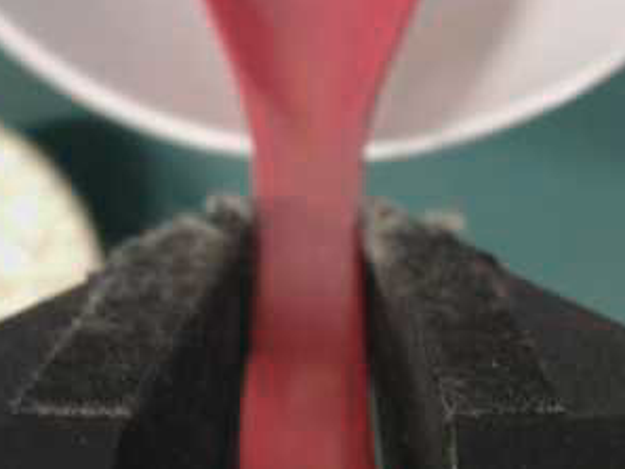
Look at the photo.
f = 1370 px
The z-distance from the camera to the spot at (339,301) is 15.4 cm.
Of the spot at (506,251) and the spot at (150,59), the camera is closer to the spot at (150,59).
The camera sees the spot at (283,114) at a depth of 16.4 cm.
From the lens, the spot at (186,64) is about 21.6 cm away.
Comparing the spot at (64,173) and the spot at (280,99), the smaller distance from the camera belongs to the spot at (280,99).
